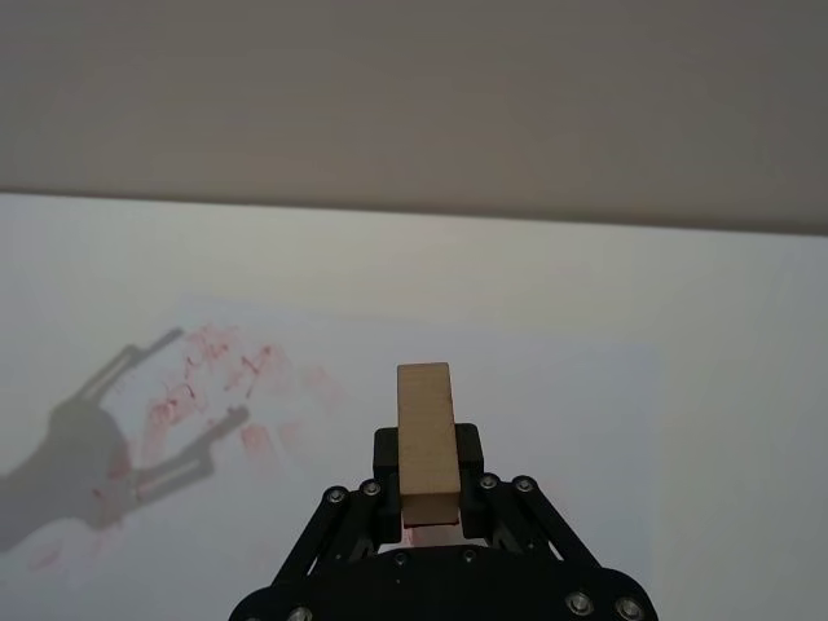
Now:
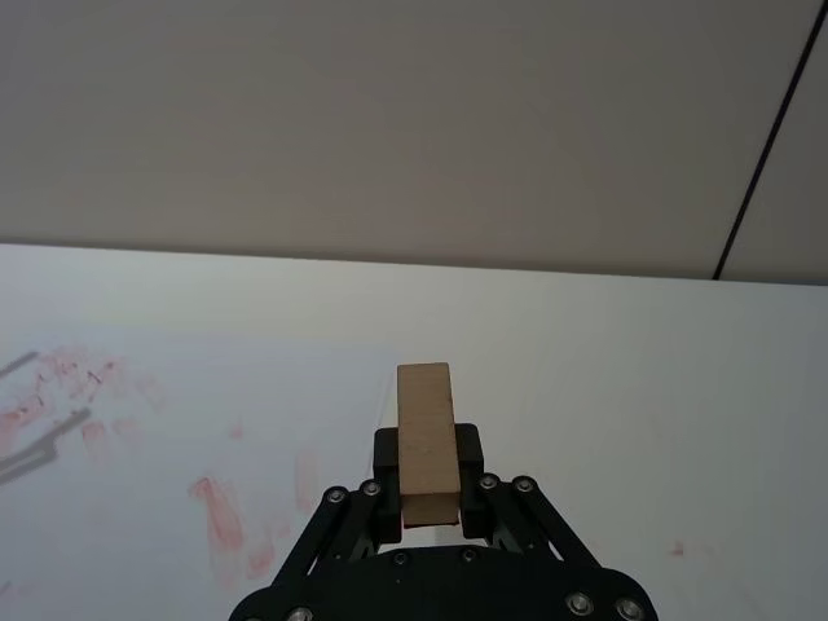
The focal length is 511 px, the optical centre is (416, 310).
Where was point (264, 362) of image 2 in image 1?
[461, 355]
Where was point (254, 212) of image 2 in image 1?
[427, 156]
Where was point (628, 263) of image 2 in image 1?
out of view
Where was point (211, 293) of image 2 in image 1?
[378, 259]
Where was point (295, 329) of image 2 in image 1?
[495, 310]
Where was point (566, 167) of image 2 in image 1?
out of view
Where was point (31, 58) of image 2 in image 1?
out of view
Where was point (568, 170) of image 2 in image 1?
out of view
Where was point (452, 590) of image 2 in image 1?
on the gripper
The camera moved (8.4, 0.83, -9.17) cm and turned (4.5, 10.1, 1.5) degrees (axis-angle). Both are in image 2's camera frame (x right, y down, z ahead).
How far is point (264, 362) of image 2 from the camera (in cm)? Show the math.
Match in image 1: (461, 355)
Lens distortion: small
Without the rotation = (461, 355) rotated by (-4.5, -10.1, -1.5) degrees = (372, 396)
Parallax in x = 372 - 264 = 108 px
Pixels from centre = 372 - 416 = -44 px
Depth = (focal length · move right - pixels from centre · move ahead) / parallax = (511 · 8.4 - (-44) · (-9.17)) / 108 = (4292.4 - 403.48) / 108 = 3888.92 / 108 = 36.0 cm
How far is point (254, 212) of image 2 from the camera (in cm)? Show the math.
Match in image 1: (427, 156)
Lens distortion: small
Without the rotation = (427, 156) rotated by (-4.5, -10.1, -1.5) degrees = (333, 198)
Parallax in x = 333 - 254 = 79 px
Pixels from centre = 333 - 416 = -83 px
Depth = (focal length · move right - pixels from centre · move ahead) / parallax = (511 · 8.4 - (-83) · (-9.17)) / 79 = (4292.4 - 761.11) / 79 = 3531.29 / 79 = 44.7 cm
